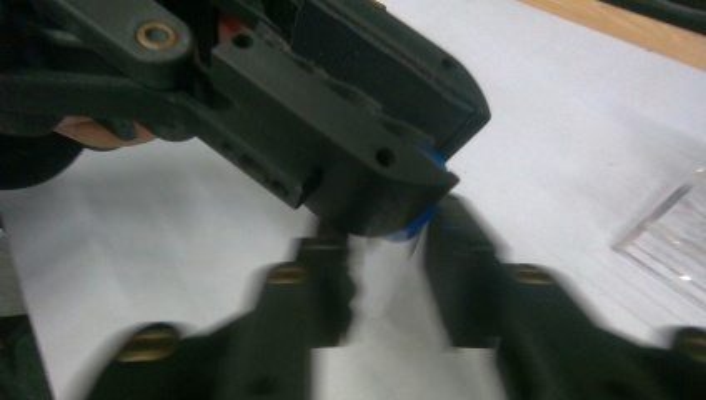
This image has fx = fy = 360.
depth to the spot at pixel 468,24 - 0.37 m
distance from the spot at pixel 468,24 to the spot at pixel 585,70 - 0.12 m
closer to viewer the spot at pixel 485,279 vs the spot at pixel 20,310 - the spot at pixel 485,279
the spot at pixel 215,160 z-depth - 0.28 m
